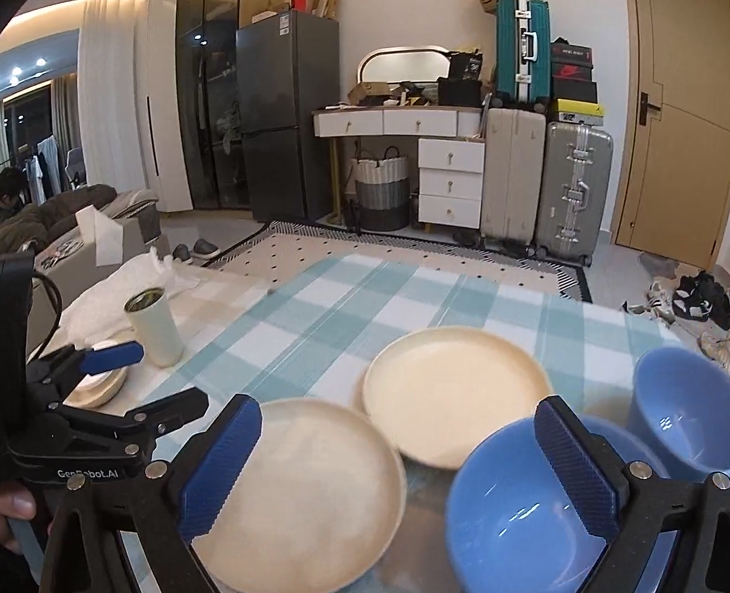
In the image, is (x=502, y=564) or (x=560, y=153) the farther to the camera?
(x=560, y=153)

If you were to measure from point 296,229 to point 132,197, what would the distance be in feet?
3.870

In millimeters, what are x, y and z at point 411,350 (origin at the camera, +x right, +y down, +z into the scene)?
(61, 71, 436)

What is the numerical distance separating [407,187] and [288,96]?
3.384ft

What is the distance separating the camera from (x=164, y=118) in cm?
255.0

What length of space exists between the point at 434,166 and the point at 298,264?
965 mm

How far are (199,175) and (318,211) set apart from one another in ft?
4.632

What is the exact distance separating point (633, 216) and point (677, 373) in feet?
7.511

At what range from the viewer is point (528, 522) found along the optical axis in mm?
217

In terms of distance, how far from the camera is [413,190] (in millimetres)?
2213

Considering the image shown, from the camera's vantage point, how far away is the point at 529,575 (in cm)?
17.5

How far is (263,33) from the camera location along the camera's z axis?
1.706 meters

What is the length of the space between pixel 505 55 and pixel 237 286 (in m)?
1.736

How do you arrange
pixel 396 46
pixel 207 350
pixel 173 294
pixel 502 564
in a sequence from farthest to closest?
pixel 396 46, pixel 173 294, pixel 207 350, pixel 502 564

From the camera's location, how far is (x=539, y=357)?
0.419 meters

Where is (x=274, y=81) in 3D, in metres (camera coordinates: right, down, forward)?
(-0.650, -1.457, 1.883)

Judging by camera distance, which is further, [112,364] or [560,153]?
[560,153]

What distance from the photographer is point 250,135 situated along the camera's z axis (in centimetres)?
218.6

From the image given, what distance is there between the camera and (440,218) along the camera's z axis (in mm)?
1989

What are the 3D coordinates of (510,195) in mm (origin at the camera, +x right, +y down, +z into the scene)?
(808, -575, 1703)

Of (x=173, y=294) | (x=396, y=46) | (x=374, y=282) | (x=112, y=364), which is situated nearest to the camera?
(x=112, y=364)

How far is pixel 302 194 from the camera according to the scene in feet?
7.425

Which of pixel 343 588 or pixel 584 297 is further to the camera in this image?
pixel 584 297
